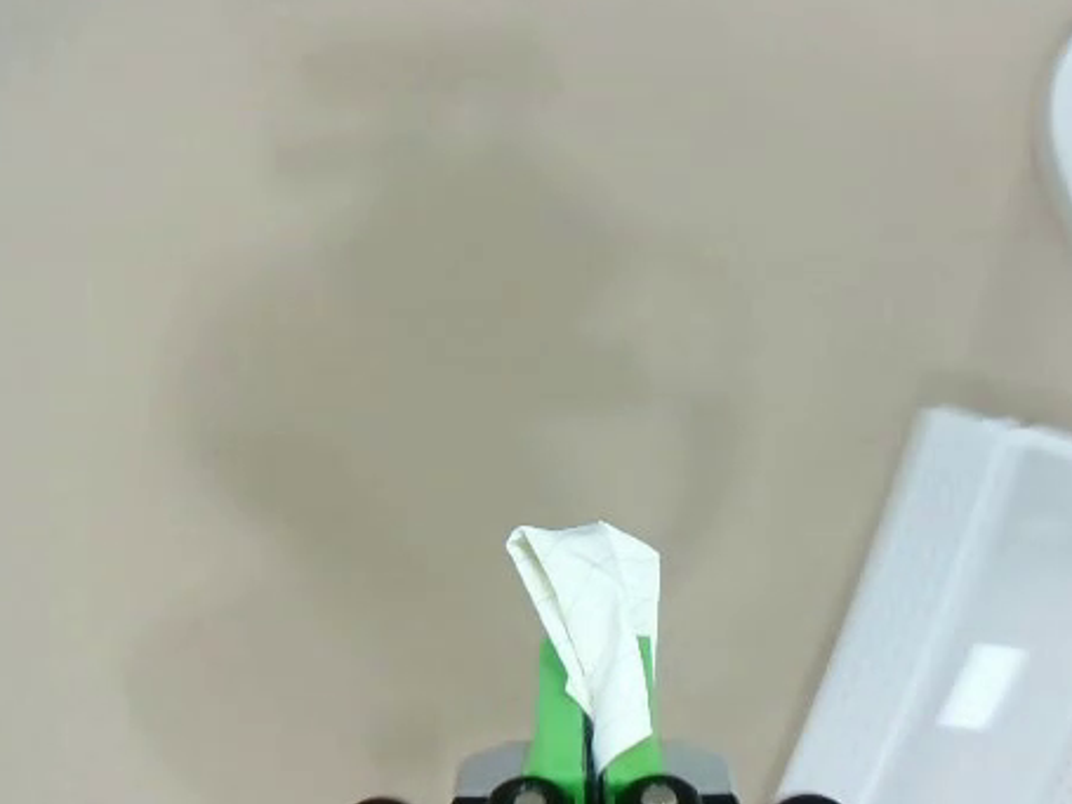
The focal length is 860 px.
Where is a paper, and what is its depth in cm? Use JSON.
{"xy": [592, 578], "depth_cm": 12.9}
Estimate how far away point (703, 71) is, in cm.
29.4
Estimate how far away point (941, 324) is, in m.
0.34
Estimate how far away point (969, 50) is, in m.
0.31
